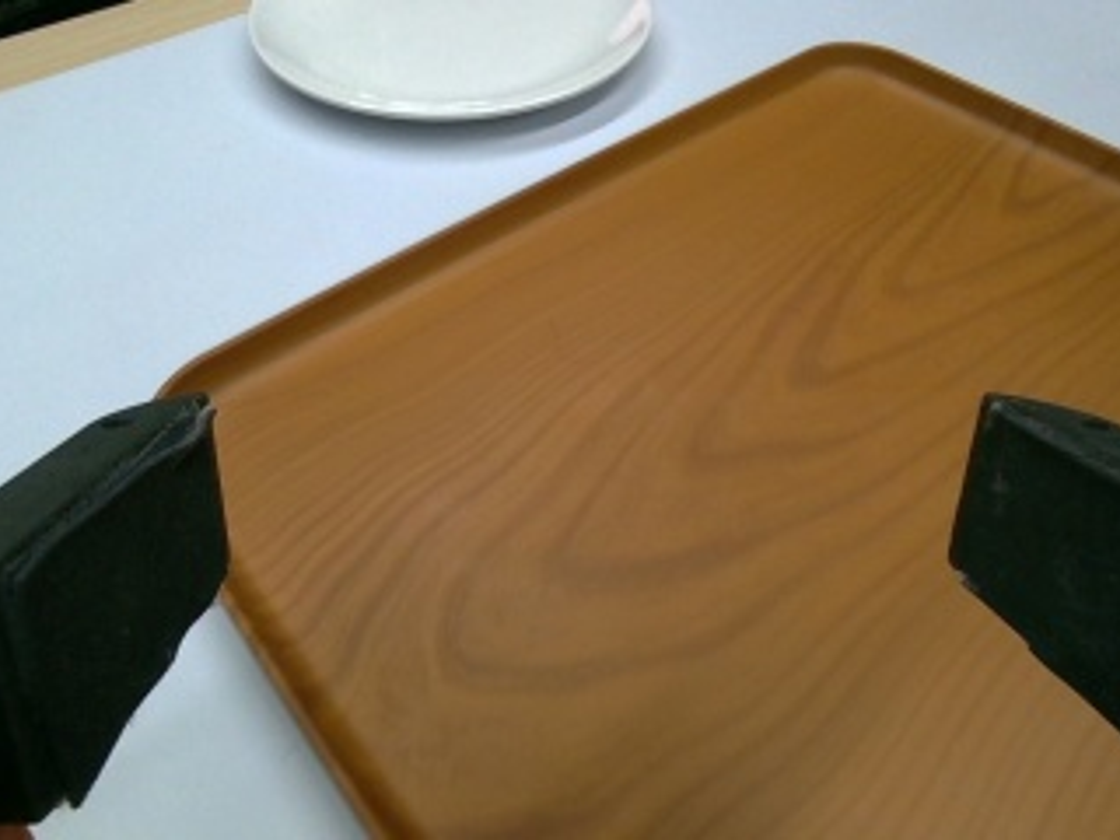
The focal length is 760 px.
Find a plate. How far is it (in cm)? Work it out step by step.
Position in the image: (414, 61)
Opposite edges: (260, 59), (631, 59)
Size in the image = 631 - 260 = 371 px
Actual size ≈ 17.7 cm
Depth = focal length · actual size / size in the image = 760 · 17.7 / 371 = 36.3 cm
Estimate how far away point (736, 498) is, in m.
0.22
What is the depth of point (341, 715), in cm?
18.4
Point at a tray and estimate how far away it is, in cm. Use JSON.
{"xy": [593, 439], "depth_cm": 23.5}
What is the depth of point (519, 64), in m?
0.38
